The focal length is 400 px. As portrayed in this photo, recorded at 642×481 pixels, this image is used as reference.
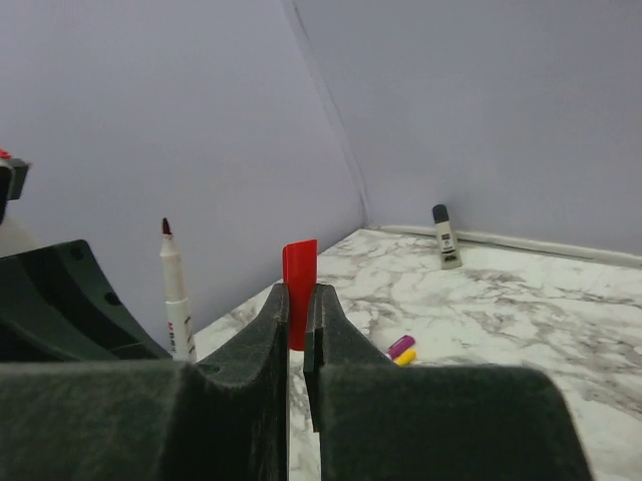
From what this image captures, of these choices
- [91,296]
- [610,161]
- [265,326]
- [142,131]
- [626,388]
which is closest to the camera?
[265,326]

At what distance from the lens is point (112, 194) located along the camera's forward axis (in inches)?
25.67

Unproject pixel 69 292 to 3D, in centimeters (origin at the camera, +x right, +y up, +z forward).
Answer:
(-13.4, -2.6, 20.7)

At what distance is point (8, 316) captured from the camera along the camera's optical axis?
0.573 ft

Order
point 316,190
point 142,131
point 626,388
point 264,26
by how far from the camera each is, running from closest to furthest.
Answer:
point 626,388 < point 142,131 < point 264,26 < point 316,190

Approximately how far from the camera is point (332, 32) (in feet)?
2.494

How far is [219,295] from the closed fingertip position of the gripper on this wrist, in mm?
671

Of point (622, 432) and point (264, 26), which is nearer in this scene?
point (622, 432)

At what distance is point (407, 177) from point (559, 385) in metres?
0.497

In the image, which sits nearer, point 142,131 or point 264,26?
point 142,131

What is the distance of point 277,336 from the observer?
0.310 feet

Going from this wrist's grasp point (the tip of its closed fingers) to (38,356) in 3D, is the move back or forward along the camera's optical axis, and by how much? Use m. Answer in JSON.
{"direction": "forward", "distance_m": 0.032}

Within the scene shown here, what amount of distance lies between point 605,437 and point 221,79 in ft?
2.454

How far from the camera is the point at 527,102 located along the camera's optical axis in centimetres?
54.3

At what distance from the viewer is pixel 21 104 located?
1.861 feet

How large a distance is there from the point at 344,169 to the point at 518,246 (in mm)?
422

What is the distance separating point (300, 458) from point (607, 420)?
0.940 feet

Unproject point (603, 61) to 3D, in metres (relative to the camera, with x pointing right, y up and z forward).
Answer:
(0.326, 0.210, 0.453)

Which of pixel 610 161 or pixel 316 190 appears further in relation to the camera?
pixel 316 190

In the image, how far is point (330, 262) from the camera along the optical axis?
0.820 meters

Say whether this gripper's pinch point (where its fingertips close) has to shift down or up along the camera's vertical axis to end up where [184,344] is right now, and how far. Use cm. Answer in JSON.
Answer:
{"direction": "down", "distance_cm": 4.1}

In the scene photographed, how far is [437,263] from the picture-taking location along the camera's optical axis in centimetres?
67.3

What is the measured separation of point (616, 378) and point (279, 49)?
759 millimetres

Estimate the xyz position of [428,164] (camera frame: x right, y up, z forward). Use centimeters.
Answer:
(19.8, 14.5, 73.8)

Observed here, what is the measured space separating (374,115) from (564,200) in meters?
0.380

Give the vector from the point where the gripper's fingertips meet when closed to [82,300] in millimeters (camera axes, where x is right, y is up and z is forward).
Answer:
(-119, -12, 56)

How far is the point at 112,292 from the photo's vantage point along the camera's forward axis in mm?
221
